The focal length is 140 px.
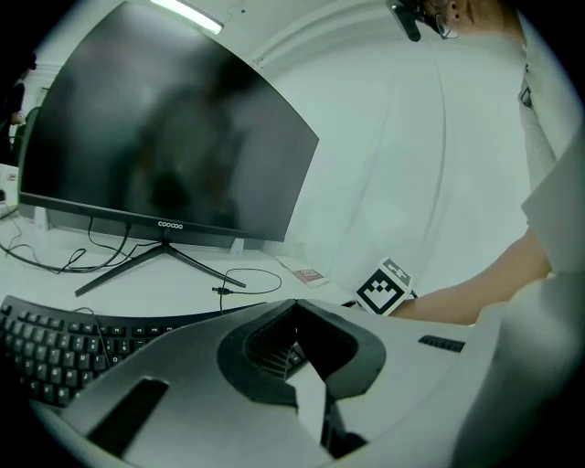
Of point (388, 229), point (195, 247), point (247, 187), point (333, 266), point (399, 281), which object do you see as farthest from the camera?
point (333, 266)

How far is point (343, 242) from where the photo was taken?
56.0cm

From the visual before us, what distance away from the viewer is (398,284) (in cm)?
16.2

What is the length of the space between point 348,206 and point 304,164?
292 millimetres

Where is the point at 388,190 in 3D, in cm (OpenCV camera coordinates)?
(38.1, -17.6, 47.4)

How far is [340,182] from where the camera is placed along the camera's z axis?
2.004 ft

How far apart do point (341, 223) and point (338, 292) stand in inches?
11.33

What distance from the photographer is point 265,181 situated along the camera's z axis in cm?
31.0

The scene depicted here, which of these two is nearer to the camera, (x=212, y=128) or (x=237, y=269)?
(x=212, y=128)

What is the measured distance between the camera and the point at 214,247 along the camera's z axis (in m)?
0.393

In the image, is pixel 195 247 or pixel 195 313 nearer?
pixel 195 313

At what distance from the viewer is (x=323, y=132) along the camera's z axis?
2.373 feet

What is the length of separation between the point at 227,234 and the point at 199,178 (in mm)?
129

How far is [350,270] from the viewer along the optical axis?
1.707 ft

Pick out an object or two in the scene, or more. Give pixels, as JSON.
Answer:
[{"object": "keyboard", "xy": [46, 347]}]

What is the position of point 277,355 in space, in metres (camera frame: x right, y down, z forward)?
(-0.011, 0.081, 0.075)

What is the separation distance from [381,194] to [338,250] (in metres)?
0.295

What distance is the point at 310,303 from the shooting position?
0.097m
